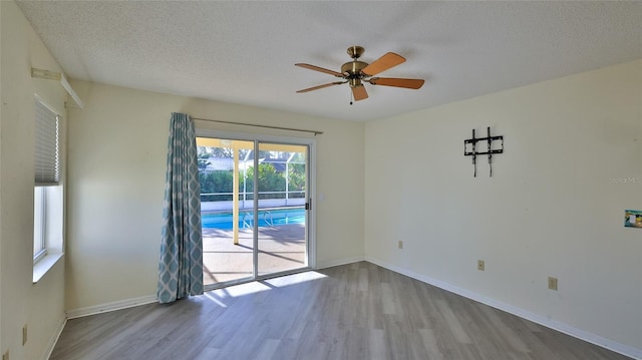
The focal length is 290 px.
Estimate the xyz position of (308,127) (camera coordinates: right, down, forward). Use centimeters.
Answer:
(-19, -79, 436)

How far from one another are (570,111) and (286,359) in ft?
10.9

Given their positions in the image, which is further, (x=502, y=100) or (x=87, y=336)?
(x=502, y=100)

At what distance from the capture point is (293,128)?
4.21 m

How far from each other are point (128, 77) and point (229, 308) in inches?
100

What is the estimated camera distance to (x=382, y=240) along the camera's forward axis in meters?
4.64

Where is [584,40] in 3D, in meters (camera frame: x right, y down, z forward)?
(1.83, -0.97, 1.99)

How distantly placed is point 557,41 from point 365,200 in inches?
132

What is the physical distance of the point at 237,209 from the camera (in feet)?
12.9

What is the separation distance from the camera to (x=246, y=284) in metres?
3.78

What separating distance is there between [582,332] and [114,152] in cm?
483

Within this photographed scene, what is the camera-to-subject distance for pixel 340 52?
2178 millimetres

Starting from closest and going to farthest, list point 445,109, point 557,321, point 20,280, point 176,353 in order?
1. point 20,280
2. point 176,353
3. point 557,321
4. point 445,109

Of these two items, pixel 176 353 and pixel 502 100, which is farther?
pixel 502 100

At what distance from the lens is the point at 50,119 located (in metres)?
2.42

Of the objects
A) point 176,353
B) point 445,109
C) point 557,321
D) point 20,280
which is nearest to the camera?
point 20,280

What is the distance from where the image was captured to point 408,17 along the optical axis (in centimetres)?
171

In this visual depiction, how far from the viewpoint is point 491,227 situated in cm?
328

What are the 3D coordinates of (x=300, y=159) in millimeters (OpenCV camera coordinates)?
(-314, -307, 4391)

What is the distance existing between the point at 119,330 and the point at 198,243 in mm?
1046

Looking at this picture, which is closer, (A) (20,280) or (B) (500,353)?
(A) (20,280)

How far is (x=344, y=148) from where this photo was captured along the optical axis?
4.75m

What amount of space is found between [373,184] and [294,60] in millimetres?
2896
